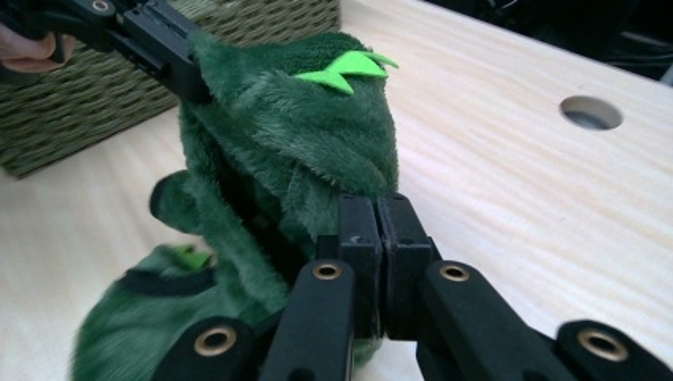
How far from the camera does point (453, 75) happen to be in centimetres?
35.8

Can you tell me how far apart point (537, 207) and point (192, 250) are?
0.813 feet

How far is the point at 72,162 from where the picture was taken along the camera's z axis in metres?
0.314

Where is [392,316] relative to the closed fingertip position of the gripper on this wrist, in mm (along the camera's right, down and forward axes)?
(4, 21, -37)

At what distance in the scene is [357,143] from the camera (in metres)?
0.101

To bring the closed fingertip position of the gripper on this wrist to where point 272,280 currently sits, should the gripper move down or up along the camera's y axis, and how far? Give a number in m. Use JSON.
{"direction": "down", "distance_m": 0.024}

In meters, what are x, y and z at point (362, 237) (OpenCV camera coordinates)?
(0.006, 0.010, 0.076)

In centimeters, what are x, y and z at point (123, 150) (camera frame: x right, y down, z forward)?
(-19.8, -3.7, 31.9)

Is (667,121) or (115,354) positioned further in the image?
(667,121)

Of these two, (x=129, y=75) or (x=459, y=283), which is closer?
(x=459, y=283)

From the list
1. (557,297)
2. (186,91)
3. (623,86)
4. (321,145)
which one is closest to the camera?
(321,145)

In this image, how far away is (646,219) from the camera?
234 millimetres

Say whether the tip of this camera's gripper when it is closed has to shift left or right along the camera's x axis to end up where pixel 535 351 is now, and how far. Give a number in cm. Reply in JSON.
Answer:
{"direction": "right", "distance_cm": 1.9}

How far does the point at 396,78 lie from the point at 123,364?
32.6 cm

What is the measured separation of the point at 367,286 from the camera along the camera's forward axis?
0.244 ft

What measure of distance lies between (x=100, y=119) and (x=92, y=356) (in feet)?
0.729

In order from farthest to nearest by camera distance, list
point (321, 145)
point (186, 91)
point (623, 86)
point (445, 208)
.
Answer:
point (623, 86)
point (445, 208)
point (186, 91)
point (321, 145)

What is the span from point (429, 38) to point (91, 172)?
0.381m

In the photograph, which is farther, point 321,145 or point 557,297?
point 557,297

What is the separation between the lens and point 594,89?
0.329 metres

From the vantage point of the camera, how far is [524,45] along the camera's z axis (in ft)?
1.268

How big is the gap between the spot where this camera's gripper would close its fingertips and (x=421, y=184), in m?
0.166

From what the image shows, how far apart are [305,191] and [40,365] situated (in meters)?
0.216

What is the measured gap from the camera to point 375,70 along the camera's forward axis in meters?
0.117

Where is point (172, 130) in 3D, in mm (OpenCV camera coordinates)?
(-158, -57, 331)

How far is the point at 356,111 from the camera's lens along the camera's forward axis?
12.0 centimetres

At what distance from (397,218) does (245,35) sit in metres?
0.345
